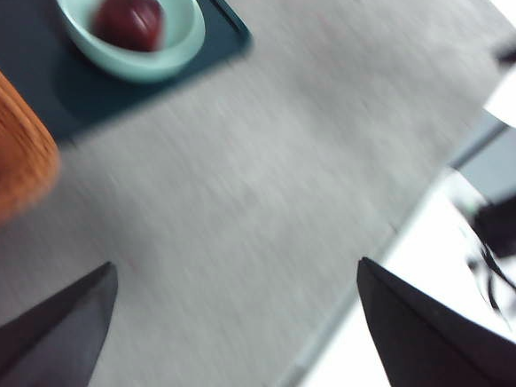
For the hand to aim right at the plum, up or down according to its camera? Up, in the image.
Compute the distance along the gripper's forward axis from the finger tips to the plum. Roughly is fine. 27 centimetres along the approach axis.
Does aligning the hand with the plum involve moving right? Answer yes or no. no
